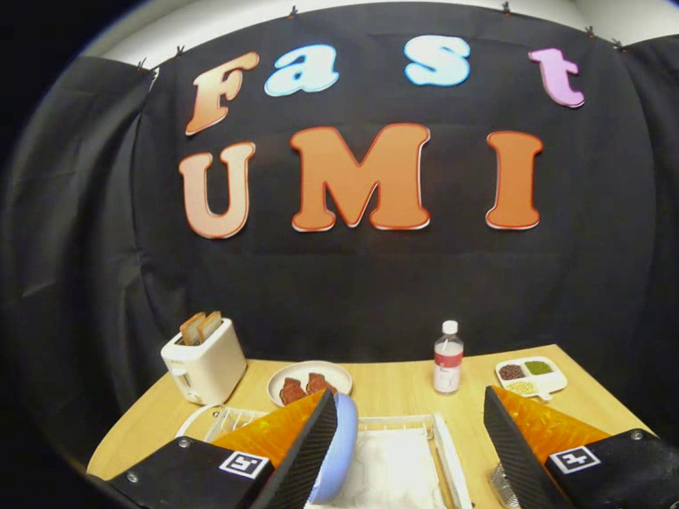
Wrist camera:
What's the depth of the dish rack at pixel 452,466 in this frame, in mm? approx. 226 millimeters
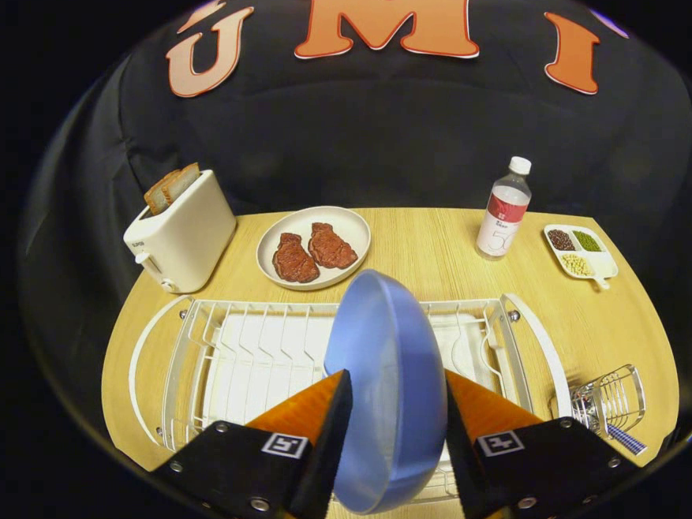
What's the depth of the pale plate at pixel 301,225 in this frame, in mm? approx. 479 millimeters
